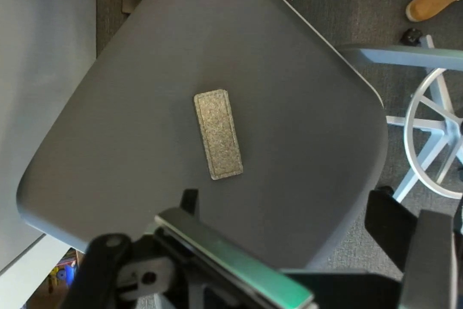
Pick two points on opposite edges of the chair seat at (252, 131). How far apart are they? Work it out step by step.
Physical span ~ 50.9 cm
Edge pixels: (60, 114), (387, 143)
Span in pixels = sqrt((387 - 60)**2 + (143 - 114)**2) = 328 px
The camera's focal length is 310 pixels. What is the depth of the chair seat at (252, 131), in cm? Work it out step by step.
Distance from the camera = focal length * physical span / span in pixels = 310 * 50.9 / 328 = 48.1 cm
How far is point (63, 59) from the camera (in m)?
0.835
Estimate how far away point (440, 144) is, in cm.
108.5
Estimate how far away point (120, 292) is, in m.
0.082
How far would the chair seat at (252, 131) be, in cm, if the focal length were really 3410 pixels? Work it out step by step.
Distance from the camera = focal length * physical span / span in pixels = 3410 * 50.9 / 328 = 529.2 cm
